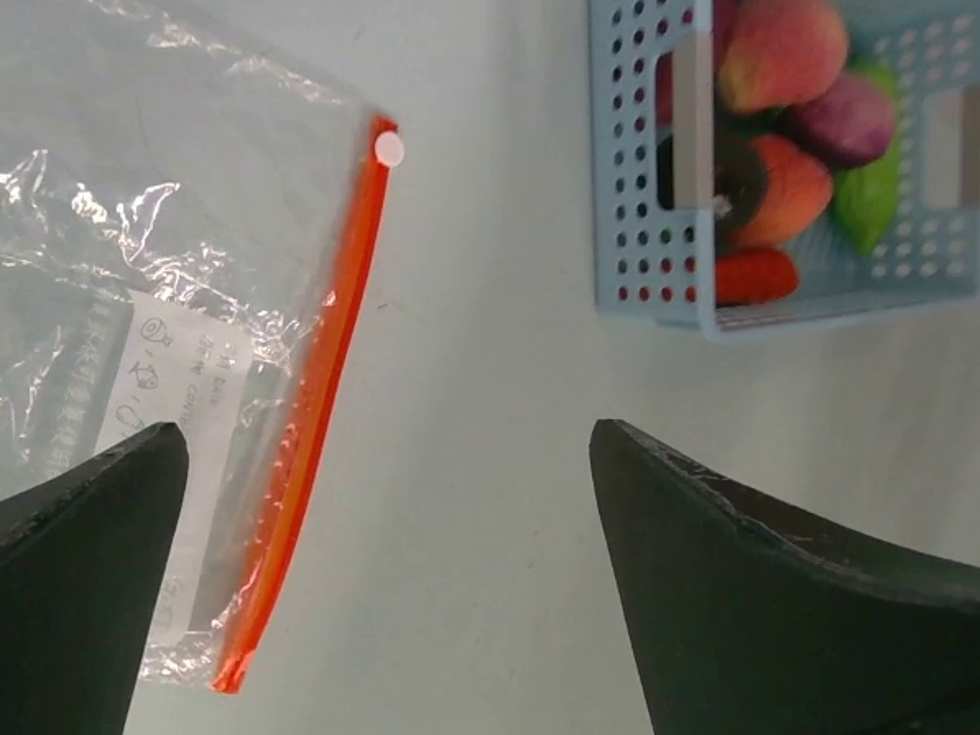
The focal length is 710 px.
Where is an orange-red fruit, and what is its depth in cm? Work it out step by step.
Position in the image: (786, 50)
Opposite edges: (733, 36), (840, 67)
Size in the image = √((840 − 733)² + (67 − 36)²) = 111 px
Physical size ≈ 6.6 cm
Depth = focal length × physical size / size in the image = 710 × 6.6 / 111 = 42.2 cm
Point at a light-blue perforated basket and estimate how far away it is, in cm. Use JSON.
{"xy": [913, 4], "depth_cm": 46.2}
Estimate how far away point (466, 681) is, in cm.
38.5
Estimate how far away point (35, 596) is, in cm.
8.7
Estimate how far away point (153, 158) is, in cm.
28.6
